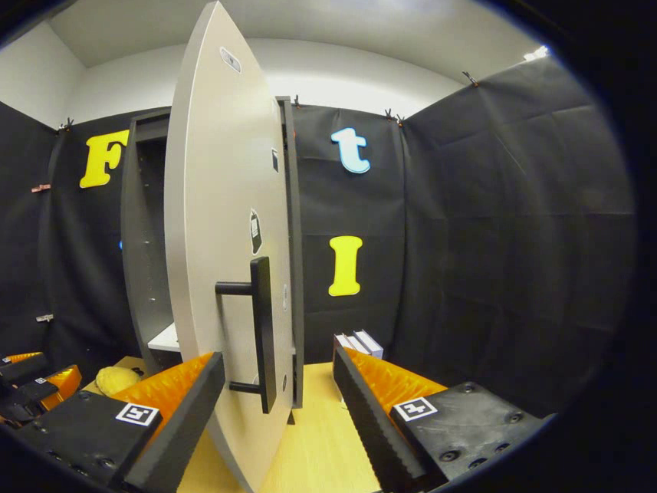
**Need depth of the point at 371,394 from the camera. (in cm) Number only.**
9.0

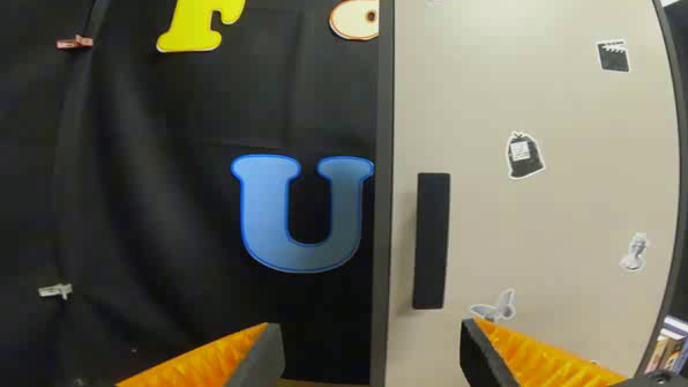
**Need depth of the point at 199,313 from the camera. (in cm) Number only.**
80.6

